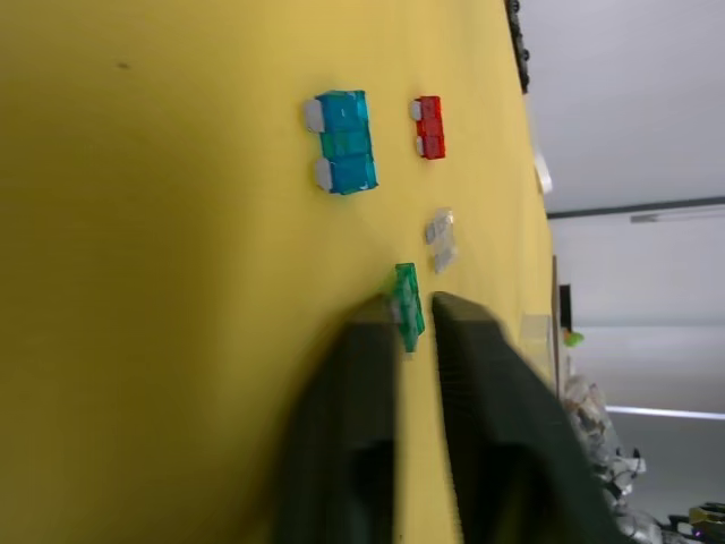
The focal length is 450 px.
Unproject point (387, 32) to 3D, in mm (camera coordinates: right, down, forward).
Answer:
(7, -66, 123)

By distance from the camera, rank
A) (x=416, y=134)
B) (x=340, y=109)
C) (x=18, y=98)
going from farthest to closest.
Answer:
1. (x=416, y=134)
2. (x=340, y=109)
3. (x=18, y=98)

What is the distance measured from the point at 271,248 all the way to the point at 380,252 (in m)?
0.042

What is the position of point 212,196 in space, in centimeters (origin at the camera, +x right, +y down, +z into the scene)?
(-2.1, -1.0, 6.1)

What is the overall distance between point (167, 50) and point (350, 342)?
2.01 inches

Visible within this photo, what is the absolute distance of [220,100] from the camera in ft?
0.210

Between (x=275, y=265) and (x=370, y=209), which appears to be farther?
(x=370, y=209)

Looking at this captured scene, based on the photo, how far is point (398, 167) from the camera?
0.125m

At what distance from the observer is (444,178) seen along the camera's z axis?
6.54 inches

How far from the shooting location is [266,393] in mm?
67

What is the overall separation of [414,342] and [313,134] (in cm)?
5.5

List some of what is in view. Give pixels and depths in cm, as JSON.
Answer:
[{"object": "red fuse", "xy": [429, 127], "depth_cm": 14.1}, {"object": "green fuse", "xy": [406, 307], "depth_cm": 10.7}, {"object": "pale grey fuse", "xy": [440, 239], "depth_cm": 14.8}, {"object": "blue fuse", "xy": [342, 142], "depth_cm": 8.6}]

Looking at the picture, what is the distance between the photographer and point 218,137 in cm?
6.3

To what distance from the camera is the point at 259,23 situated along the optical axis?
0.239 feet

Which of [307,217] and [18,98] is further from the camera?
[307,217]

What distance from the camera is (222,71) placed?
6.5 cm

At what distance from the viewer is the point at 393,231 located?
0.119 m
